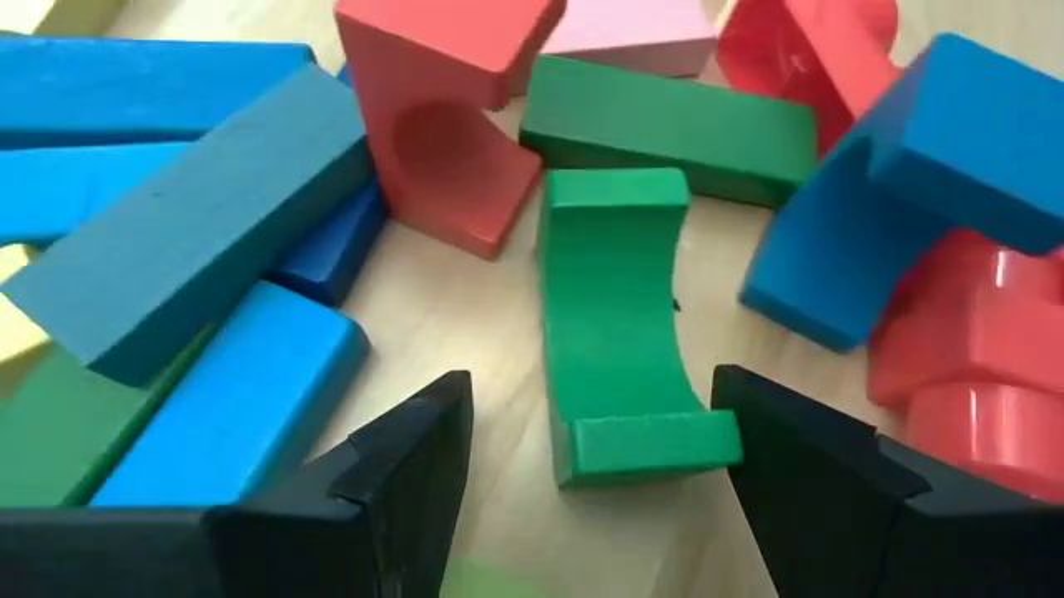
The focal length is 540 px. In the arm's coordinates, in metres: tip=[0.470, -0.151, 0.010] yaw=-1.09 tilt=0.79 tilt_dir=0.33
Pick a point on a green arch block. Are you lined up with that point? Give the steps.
Green arch block: at (624, 333)
Spot straight below the gripper: (585, 398)
Offset right in the image ≈ 0.009 m
Offset up in the image ≈ 0.015 m
Image right, in the arm's axes = (cos(yaw), sin(yaw)) = (cos(-1.09), sin(-1.09)) = (0.462, -0.887)
Image up, in the arm's axes = (-sin(yaw), cos(yaw)) = (0.887, 0.462)
Move = offset right * image right + offset up * image up = 0.009 * (0.462, -0.887) + 0.015 * (0.887, 0.462) = (0.017, -0.001) m
Target = tip + move = (0.470, -0.151) + (0.017, -0.001) = (0.487, -0.152) m
Distance to move = sqrt(0.017^2 + (-0.001)^2) = 0.017 m
Lined up (within 0.02 m)? 0.017 < 0.02, so yes
